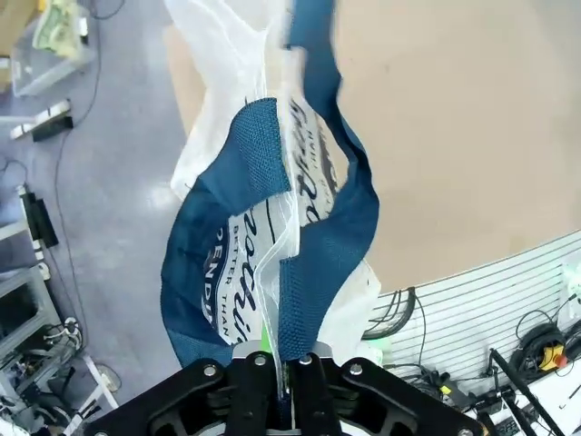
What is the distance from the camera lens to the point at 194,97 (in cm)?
54.1

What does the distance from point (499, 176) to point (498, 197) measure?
0.042 m

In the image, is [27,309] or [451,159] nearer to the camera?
[451,159]

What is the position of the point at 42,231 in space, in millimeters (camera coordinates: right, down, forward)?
(-1534, 54, 1625)

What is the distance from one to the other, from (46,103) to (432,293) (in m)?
2.056

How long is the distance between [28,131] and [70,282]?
3.182 feet

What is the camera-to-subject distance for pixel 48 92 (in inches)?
55.10

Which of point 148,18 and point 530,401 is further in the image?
point 148,18

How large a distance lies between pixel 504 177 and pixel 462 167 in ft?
0.331

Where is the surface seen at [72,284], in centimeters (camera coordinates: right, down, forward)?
(-136.2, 38.9, 171.3)

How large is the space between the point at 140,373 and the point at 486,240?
211.0 cm

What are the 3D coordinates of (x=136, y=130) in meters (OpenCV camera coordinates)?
(-0.747, -0.448, 1.438)

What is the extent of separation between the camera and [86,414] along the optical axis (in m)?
1.734

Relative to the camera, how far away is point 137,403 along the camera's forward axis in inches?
3.11

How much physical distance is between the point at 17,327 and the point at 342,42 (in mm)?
2269

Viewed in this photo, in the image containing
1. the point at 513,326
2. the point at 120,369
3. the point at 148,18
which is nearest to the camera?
the point at 513,326

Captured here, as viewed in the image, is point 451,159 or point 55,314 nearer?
point 451,159

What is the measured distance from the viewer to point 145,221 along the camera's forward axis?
155.4 centimetres

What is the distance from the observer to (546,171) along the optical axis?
0.534 m

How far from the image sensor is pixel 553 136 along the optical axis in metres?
0.514

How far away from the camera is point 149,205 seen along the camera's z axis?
60.27 inches

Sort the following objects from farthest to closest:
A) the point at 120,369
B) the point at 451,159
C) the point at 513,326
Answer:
the point at 120,369
the point at 513,326
the point at 451,159

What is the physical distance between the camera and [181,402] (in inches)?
3.33
